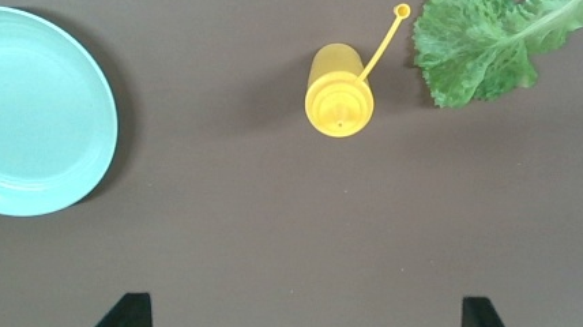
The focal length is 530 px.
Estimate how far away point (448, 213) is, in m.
0.55
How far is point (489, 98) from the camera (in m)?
0.52
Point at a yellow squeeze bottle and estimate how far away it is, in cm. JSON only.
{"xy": [338, 104], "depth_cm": 35.7}
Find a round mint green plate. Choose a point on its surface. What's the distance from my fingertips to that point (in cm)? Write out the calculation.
Where the fingertips would meet: at (312, 308), depth ≈ 16.4 cm
Round mint green plate: at (11, 108), depth ≈ 49.3 cm
Ahead = object depth − fingertip depth = 49.3 − 16.4 = 32.9 cm
Right of the fingertips ≈ -30.5 cm
Down from the fingertips ≈ -6.8 cm
Straight-line distance = √(ahead² + right² + down²) = √(32.9² + (-30.5)² + (-6.8)²) = 45.4 cm
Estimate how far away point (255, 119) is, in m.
0.51
